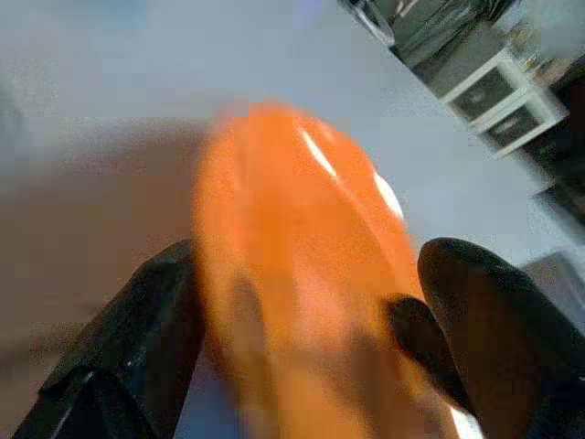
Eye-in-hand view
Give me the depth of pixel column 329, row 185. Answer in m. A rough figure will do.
0.20
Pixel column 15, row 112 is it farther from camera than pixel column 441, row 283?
yep
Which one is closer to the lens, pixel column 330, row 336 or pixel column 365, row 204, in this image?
pixel column 330, row 336
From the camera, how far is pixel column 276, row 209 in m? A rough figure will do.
0.16
